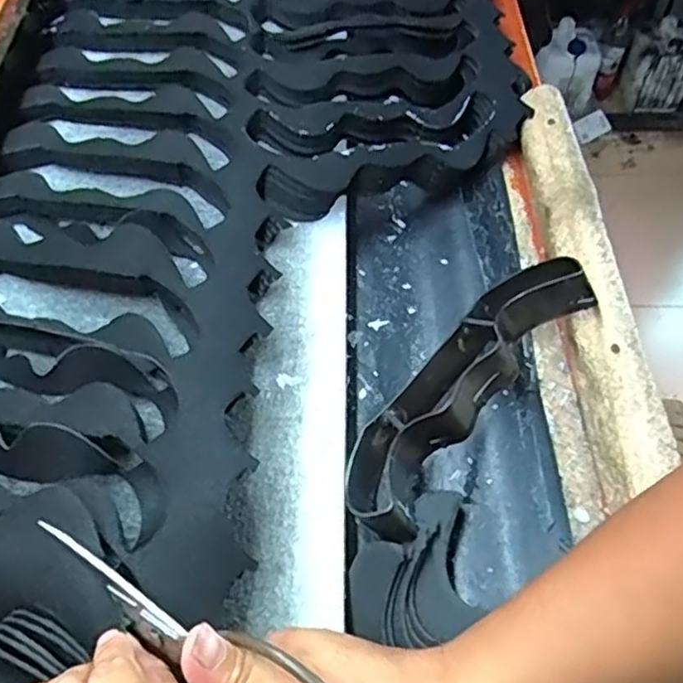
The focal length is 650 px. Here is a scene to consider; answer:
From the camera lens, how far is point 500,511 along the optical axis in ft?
1.400

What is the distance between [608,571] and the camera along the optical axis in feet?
0.939

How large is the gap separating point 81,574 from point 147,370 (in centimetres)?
15.0

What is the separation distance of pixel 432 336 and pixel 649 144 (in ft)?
5.850

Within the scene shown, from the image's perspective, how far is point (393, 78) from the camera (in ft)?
1.972

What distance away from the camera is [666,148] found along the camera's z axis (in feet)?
6.354

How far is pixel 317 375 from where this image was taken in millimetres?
463

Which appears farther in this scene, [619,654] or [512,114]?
[512,114]

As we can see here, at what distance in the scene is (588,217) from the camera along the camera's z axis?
1.648 feet

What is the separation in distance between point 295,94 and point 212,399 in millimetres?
317

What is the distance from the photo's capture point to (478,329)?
471mm

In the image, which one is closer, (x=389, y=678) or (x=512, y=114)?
(x=389, y=678)

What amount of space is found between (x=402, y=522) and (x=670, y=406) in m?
1.252

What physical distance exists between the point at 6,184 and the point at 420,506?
0.407 m

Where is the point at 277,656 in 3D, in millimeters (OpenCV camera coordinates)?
(-25, 125, 261)

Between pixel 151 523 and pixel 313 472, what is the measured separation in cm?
10.6

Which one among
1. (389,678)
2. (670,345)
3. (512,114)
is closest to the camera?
(389,678)

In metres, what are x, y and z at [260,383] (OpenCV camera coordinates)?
(-0.057, 0.029, 0.460)

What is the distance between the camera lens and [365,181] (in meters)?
0.541

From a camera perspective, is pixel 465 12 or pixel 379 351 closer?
pixel 379 351

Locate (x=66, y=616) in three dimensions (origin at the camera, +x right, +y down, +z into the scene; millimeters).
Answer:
(-136, 136, 330)

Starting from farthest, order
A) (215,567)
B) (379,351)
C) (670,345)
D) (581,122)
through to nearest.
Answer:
(581,122), (670,345), (379,351), (215,567)

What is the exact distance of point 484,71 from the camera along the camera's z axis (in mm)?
610
